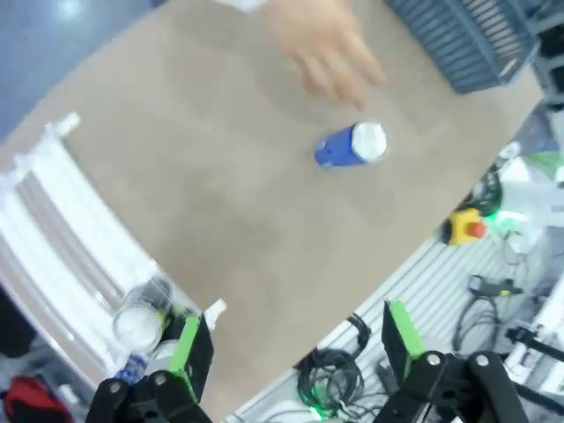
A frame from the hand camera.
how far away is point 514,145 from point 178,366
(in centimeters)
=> 94.7
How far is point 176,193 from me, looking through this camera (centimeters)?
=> 43.4
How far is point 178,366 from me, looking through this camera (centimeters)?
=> 9.9
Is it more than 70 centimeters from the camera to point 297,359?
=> no
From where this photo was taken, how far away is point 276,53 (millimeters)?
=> 449
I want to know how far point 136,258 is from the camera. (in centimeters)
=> 42.2
